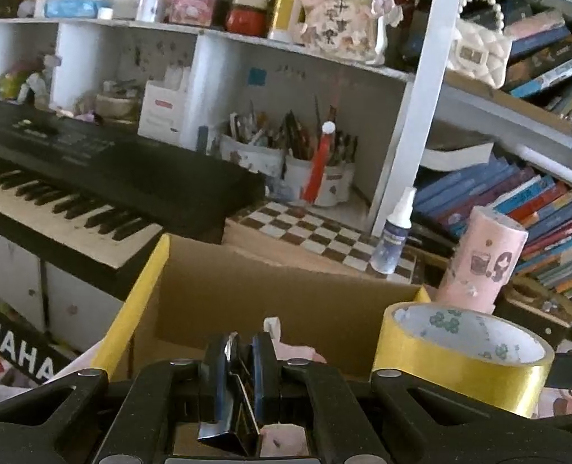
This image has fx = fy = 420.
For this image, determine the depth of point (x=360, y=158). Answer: Depth: 88.2 cm.
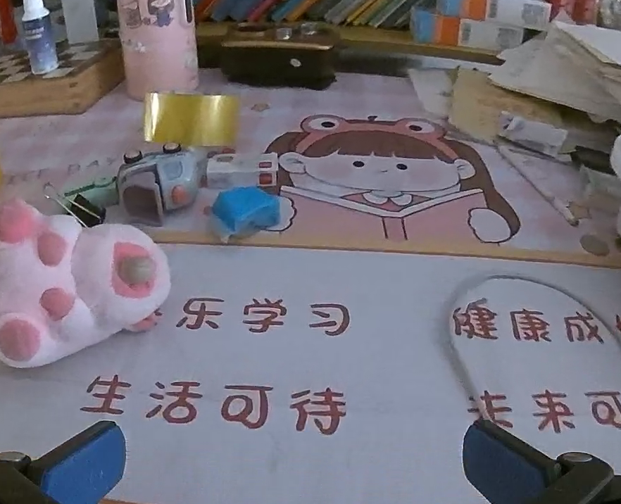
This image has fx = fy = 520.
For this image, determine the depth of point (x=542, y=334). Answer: Depth: 28.7 cm.
